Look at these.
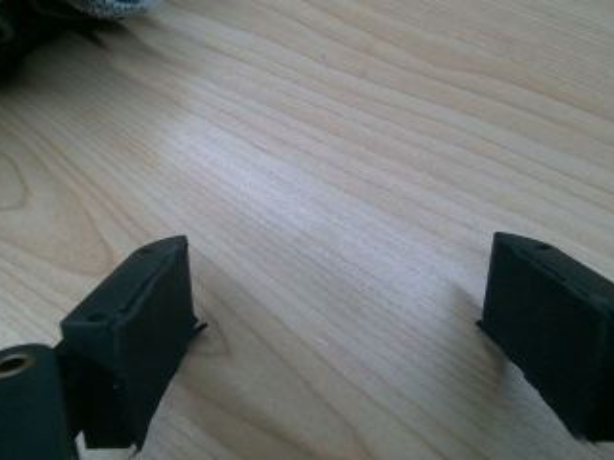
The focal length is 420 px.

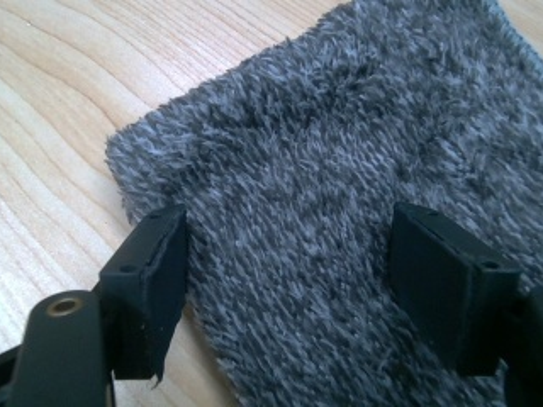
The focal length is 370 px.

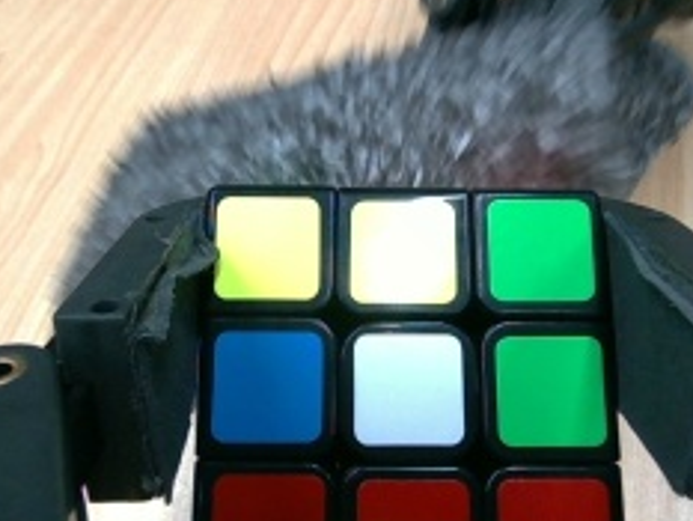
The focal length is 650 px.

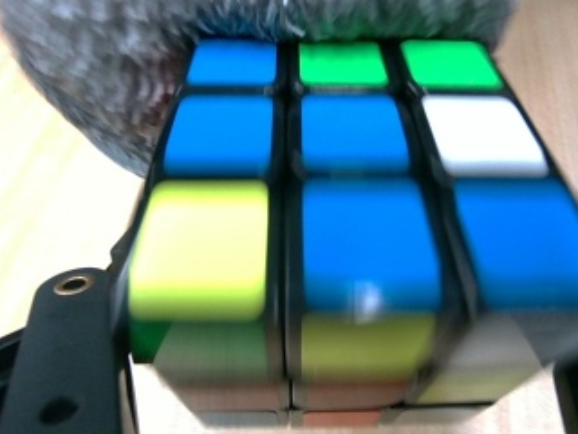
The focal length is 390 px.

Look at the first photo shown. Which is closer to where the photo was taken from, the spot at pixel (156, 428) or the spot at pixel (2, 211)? The spot at pixel (156, 428).
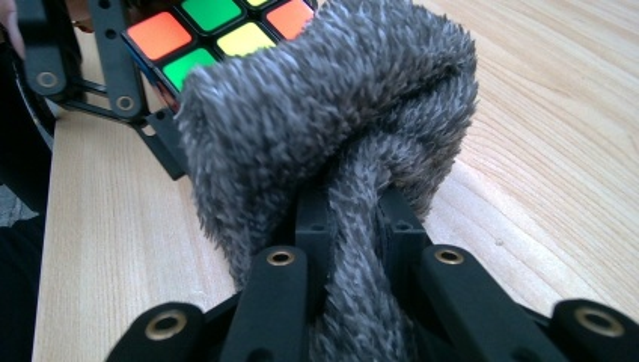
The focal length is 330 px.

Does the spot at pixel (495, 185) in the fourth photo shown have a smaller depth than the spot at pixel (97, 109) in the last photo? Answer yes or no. Yes.
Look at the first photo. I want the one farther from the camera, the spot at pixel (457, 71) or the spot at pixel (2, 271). The spot at pixel (457, 71).
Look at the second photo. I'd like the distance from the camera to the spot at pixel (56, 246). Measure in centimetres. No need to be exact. 11 cm.
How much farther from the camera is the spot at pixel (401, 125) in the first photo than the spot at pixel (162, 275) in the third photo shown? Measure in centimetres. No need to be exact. 5 cm.
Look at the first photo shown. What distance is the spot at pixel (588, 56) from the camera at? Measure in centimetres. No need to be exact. 15 cm.
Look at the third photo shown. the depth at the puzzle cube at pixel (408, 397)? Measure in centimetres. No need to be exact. 9 cm.
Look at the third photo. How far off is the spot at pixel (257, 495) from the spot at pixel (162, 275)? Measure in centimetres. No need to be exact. 3 cm.
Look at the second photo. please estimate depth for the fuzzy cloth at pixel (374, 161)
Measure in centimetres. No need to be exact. 10 cm.
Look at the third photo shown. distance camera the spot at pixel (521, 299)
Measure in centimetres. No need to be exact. 9 cm.
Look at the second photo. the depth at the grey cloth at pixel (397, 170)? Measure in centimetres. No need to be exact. 10 cm.
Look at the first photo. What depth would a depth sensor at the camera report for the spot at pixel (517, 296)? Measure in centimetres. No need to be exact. 8 cm.
